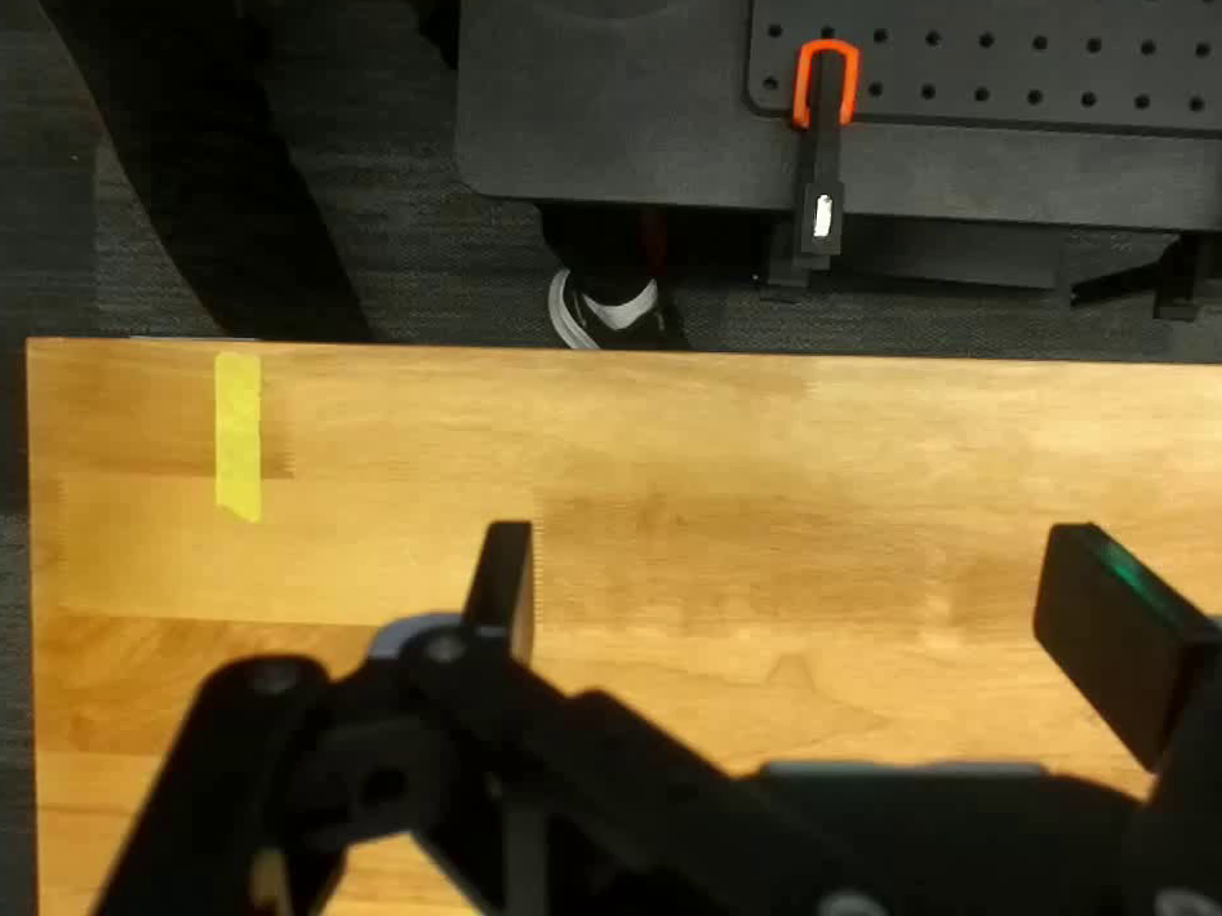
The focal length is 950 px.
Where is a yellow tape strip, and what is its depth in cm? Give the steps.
Pixel: (238, 435)
Edges: (238, 352), (238, 517)
Size in the image = 517 - 352 = 165 px
Physical size ≈ 8.9 cm
Distance from the camera = focal length × physical size / size in the image = 950 × 8.9 / 165 = 51.2 cm
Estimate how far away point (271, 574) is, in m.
0.514
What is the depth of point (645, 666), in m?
0.505
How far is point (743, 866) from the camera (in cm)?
7.3
